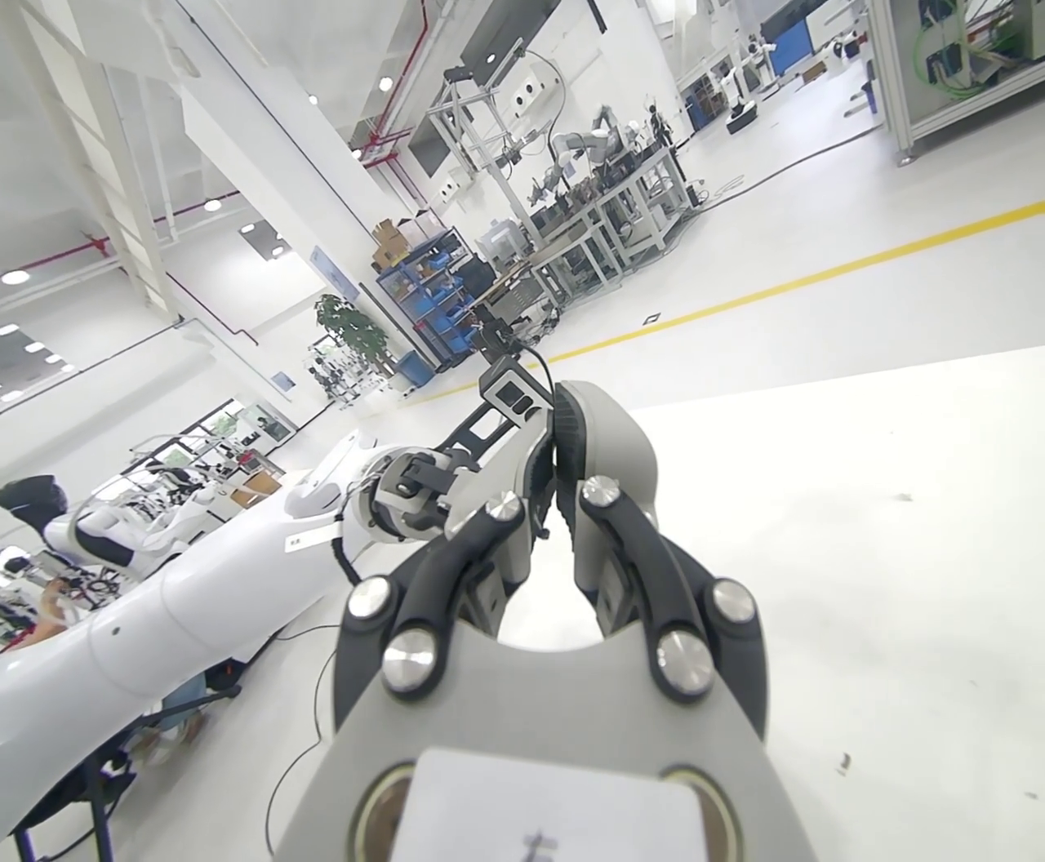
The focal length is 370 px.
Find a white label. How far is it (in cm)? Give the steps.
Position in the image: (469, 806)
Edge pixels: (406, 805), (698, 805)
Apparent size = 698 - 406 = 292 px
Actual size ≈ 3.5 cm
Depth = focal length * actual size / apparent size = 370 * 3.5 / 292 = 4.4 cm
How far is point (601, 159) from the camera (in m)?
3.574
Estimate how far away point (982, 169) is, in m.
1.733
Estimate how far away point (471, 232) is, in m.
5.663
